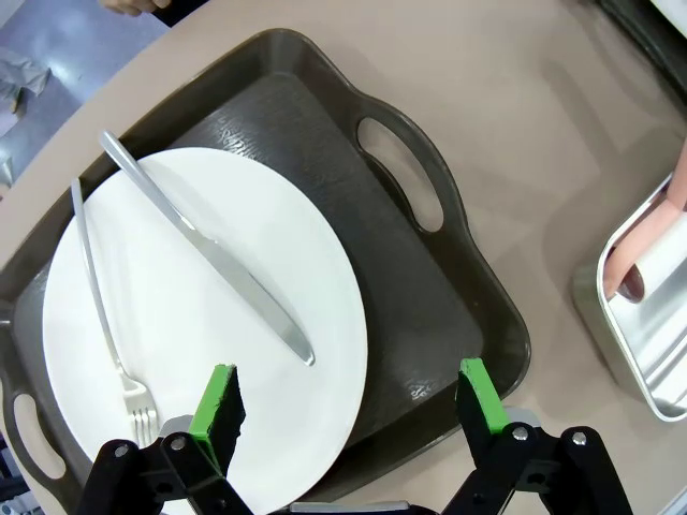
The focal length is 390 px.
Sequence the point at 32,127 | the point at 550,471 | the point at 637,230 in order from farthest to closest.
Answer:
the point at 32,127, the point at 637,230, the point at 550,471

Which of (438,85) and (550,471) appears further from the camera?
(438,85)

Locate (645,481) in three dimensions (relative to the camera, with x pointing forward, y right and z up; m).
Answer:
(0.199, 0.234, -0.168)

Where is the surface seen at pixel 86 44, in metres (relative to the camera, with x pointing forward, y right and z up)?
(1.306, -1.176, 1.006)

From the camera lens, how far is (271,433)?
0.224m

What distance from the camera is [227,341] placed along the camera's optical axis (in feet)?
0.778

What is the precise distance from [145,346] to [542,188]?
0.292m

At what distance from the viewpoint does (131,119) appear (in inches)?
11.04

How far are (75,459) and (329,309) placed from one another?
273 millimetres

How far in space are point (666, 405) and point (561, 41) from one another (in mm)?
285

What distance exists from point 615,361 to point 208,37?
38.7 centimetres

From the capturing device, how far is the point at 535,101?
0.792 ft

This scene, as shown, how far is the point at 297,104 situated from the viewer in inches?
10.27

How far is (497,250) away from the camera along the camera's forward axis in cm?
23.5

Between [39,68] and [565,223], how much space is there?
85.03 inches

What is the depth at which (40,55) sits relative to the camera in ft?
4.452

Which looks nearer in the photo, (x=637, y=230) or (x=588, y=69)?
(x=637, y=230)

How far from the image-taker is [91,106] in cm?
29.0

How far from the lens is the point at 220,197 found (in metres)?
0.237

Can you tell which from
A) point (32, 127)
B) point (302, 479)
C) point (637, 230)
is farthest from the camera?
point (32, 127)

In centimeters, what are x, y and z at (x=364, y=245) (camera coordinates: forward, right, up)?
(24.5, 1.4, 1.2)

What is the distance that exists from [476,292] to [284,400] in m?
0.133

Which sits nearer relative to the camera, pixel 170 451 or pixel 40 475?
pixel 170 451
